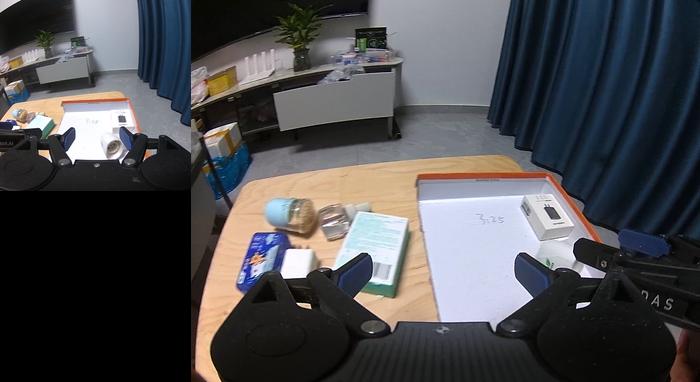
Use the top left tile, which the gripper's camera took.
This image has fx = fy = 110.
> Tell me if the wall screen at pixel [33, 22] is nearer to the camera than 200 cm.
Yes
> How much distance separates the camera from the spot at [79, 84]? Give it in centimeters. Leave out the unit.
149.6
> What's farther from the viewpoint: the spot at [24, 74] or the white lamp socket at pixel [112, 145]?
spot at [24, 74]
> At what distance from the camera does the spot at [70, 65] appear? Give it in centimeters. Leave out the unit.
111.9
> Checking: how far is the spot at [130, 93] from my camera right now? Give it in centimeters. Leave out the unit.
119.6
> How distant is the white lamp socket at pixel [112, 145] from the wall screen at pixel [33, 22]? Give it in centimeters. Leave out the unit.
170.5
